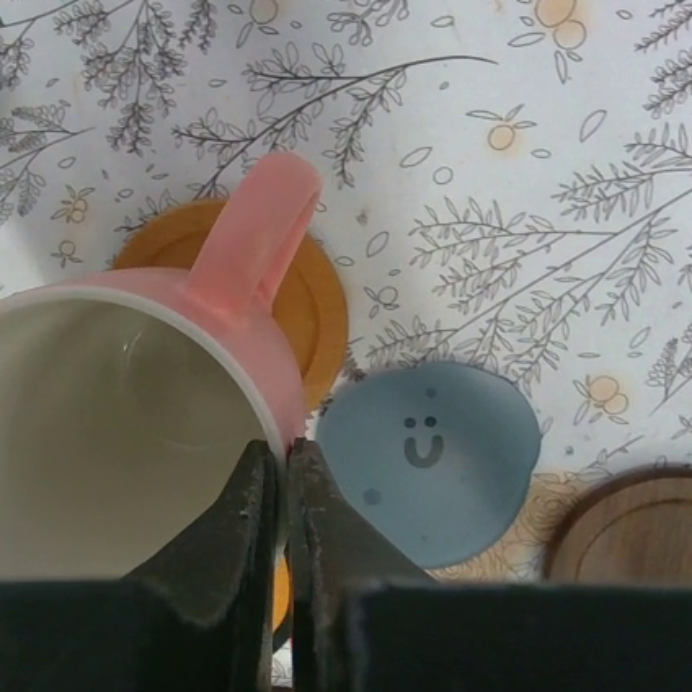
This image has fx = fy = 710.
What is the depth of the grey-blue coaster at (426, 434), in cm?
27.8
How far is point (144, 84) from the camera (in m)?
0.242
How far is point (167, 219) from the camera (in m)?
0.249
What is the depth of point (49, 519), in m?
0.173
